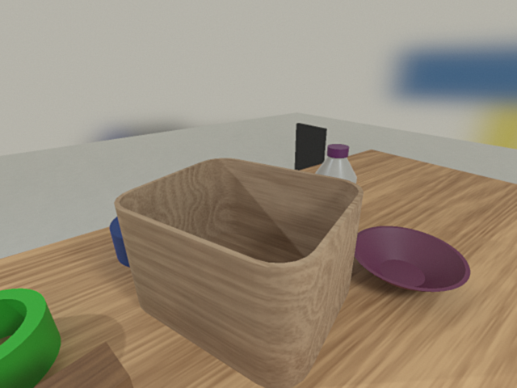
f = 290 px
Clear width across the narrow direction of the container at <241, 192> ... 17.5 centimeters
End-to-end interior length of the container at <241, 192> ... 21.2 centimeters
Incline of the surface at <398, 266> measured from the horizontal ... 0 degrees
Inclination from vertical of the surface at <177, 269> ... 0 degrees
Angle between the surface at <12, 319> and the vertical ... 0 degrees
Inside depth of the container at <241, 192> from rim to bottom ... 12.5 centimeters
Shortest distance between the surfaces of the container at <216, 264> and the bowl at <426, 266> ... 0.7 centimeters
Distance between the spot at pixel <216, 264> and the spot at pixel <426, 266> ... 30.0 centimeters
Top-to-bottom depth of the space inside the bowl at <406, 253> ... 3.0 centimeters
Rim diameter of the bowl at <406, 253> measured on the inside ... 12.5 centimeters
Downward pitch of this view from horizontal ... 25 degrees
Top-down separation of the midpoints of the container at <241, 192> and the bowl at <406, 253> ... 20.4 centimeters
